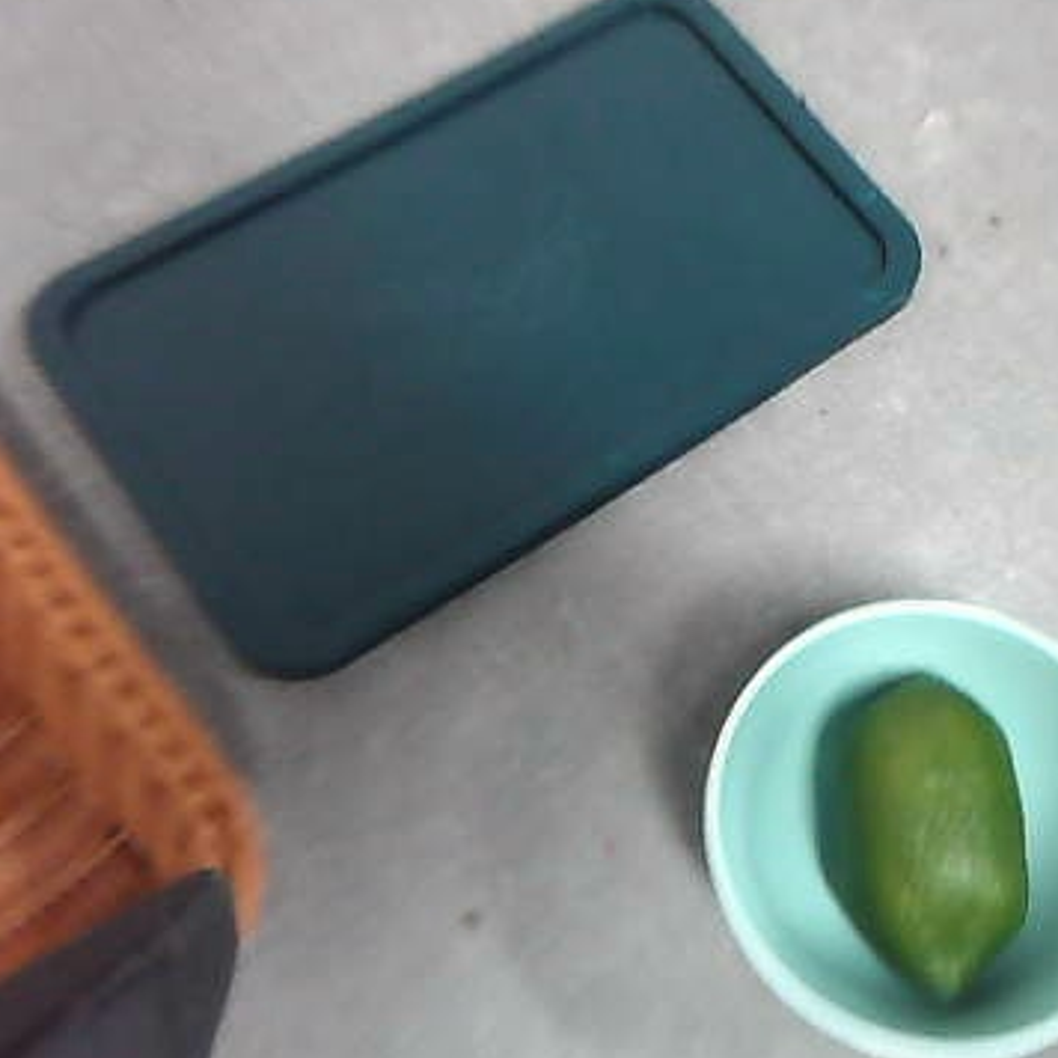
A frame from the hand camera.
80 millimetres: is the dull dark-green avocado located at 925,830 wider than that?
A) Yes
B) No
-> B
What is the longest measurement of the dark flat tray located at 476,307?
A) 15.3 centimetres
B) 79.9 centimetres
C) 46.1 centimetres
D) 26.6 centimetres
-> D
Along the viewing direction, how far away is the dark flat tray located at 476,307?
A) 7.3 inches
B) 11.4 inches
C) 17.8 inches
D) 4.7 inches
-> C
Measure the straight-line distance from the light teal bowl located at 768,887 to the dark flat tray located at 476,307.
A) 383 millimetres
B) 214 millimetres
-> B
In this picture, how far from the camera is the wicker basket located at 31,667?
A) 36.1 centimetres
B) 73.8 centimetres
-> A
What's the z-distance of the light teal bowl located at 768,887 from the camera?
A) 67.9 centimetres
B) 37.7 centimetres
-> B
